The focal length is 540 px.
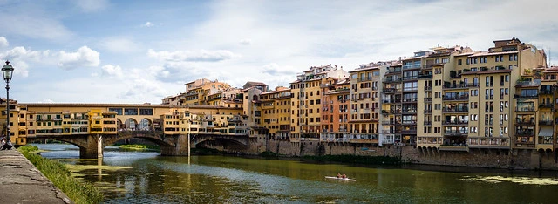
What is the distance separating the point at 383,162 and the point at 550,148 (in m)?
21.0

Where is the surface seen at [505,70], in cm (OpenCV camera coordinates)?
(2607, -367, 6269)

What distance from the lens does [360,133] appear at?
79500mm

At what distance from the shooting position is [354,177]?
2141 inches

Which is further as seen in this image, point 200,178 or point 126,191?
point 200,178

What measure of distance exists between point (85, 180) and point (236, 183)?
13.1 meters

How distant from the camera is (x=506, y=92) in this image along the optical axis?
6294cm

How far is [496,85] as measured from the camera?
63.8 metres

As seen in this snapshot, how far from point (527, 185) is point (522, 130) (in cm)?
1705

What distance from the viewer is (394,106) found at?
76.1 metres

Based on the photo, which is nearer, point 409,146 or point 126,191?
point 126,191

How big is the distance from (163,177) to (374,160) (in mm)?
31887

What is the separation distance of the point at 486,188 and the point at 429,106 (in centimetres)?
2666

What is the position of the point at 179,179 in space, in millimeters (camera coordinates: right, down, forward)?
(-9467, 7317, 51594)

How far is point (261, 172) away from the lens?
59.6m

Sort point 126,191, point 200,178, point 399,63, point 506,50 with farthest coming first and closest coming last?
point 399,63
point 506,50
point 200,178
point 126,191

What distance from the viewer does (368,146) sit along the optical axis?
7781 centimetres

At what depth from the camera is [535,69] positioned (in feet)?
216

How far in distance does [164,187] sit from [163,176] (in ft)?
29.1

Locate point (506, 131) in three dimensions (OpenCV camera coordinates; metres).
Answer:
(26.25, 3.38, 62.88)

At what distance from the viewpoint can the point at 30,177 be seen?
1330 centimetres

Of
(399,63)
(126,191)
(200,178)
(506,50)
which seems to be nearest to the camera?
(126,191)

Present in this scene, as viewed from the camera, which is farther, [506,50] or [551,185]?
[506,50]
